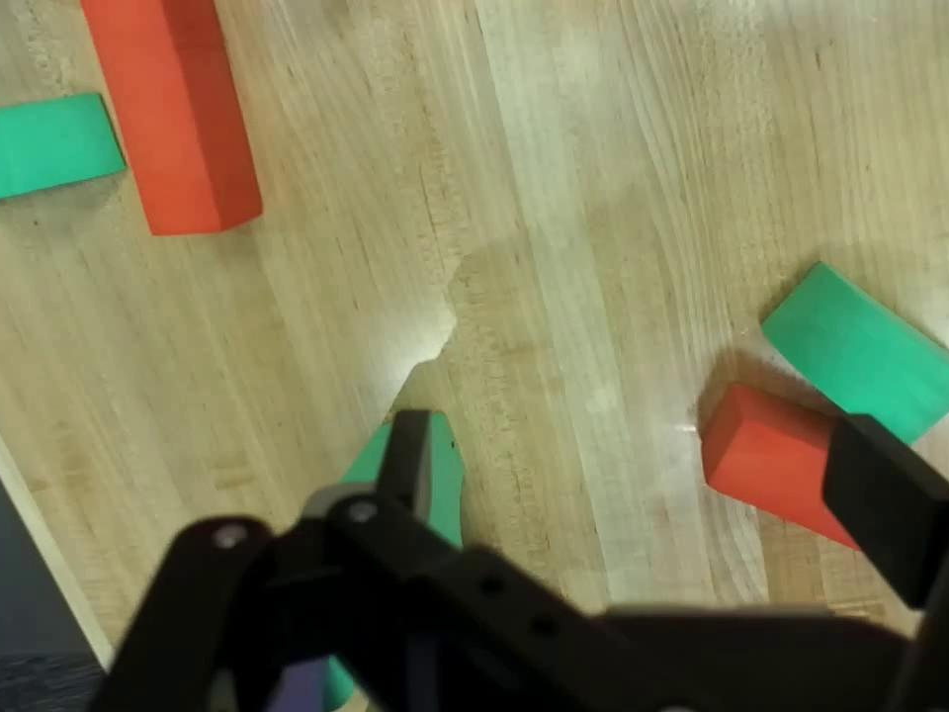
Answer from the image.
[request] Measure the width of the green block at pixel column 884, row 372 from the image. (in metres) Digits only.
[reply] 0.040
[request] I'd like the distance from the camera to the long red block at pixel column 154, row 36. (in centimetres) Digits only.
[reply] 28.6
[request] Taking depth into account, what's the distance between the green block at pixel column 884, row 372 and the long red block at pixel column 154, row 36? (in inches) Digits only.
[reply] 12.3
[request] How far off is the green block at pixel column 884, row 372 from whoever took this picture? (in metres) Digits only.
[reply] 0.276
